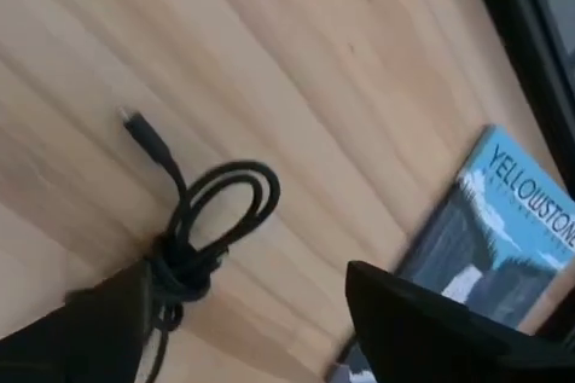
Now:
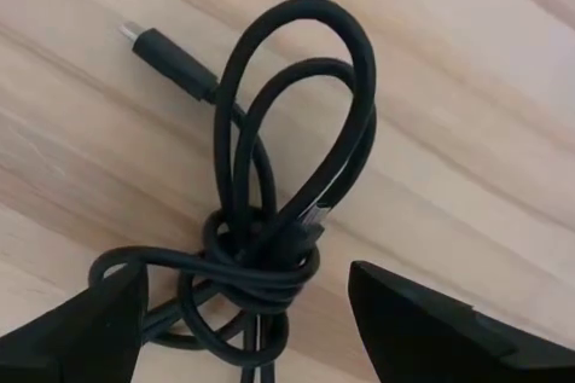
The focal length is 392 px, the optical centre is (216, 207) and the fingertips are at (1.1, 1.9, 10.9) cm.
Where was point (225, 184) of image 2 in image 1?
[172, 222]
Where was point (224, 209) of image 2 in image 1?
[168, 235]
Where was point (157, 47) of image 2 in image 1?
[142, 130]
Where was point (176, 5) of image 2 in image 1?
[149, 94]
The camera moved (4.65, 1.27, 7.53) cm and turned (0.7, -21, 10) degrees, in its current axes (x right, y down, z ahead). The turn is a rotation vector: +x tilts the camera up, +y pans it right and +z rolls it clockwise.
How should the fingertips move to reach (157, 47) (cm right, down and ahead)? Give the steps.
In image 1: (142, 130)
Lens distortion: small
Corrected for the turn = (142, 130) rotated by (-0.7, 21, -10) degrees = (275, 137)
Shift in x = 275 - 157 = 118 px
Pixels from centre = 275 - 216 = 59 px
Depth = (focal length * move right - pixels from centre * move ahead) / shift = (392 * 4.65 - 59 * 7.53) / 118 = (1822.8 - 444.27) / 118 = 1378.53 / 118 = 11.7 cm
Right of the camera = (x - centre x) * depth / focal length = (157 - 216) * 11.7 / 392 = -1.8 cm
Down from the camera = (y - centre y) * depth / focal length = (47 - 207) * 11.7 / 392 = -4.8 cm
From the fingertips = (right, down, depth) - fingertips = (-1.8, -4.8, 11.7) - (1.1, 1.9, 10.9) = (-2.9, -6.7, 0.8) cm
Between the fingers? no
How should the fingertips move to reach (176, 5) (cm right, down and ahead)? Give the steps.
In image 1: (149, 94)
Lens distortion: small
Corrected for the turn = (149, 94) rotated by (-0.7, 21, -10) degrees = (275, 100)
Shift in x = 275 - 176 = 99 px
Pixels from centre = 275 - 216 = 59 px
Depth = (focal length * move right - pixels from centre * move ahead) / shift = (392 * 4.65 - 59 * 7.53) / 99 = (1822.8 - 444.27) / 99 = 1378.53 / 99 = 13.9 cm
Right of the camera = (x - centre x) * depth / focal length = (176 - 216) * 13.9 / 392 = -1.4 cm
Down from the camera = (y - centre y) * depth / focal length = (5 - 207) * 13.9 / 392 = -7.2 cm
From the fingertips = (right, down, depth) - fingertips = (-1.4, -7.2, 13.9) - (1.1, 1.9, 10.9) = (-2.5, -9.1, 3.0) cm
Between the fingers? no
